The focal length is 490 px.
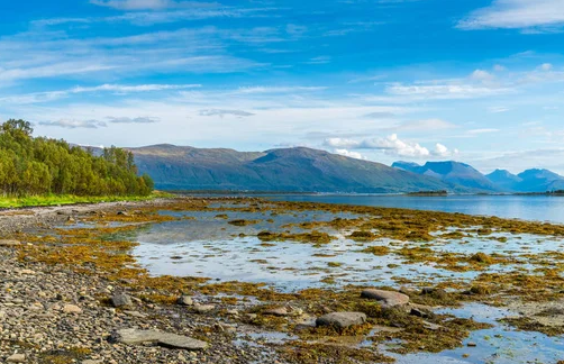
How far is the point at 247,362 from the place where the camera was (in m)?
13.2

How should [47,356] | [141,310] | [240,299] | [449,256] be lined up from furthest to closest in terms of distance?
[449,256]
[240,299]
[141,310]
[47,356]

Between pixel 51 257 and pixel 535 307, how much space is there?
27.6 m

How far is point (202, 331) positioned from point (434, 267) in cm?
2154

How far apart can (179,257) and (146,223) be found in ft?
121

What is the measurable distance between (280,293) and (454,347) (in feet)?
31.8

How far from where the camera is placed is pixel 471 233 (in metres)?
61.4

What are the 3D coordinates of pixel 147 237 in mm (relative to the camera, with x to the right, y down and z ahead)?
(-13857, 5753, 50324)

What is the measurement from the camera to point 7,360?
37.9ft

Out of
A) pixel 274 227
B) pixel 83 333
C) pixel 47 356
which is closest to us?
pixel 47 356

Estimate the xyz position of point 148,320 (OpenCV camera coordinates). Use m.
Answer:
(-4.65, 4.86, 17.05)

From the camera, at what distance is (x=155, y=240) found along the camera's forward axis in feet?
156

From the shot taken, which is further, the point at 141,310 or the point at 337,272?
the point at 337,272

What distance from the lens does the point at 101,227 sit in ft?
194

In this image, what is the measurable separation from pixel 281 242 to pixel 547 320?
31902 mm

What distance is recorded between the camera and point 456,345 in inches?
615

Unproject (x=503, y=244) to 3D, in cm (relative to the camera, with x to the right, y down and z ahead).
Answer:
(2207, 621, 4865)

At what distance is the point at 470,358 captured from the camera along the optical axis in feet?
46.9

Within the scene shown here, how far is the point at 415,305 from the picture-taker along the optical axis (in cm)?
2080

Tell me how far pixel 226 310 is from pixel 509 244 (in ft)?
126

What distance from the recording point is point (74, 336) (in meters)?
14.0

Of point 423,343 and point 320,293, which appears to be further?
point 320,293
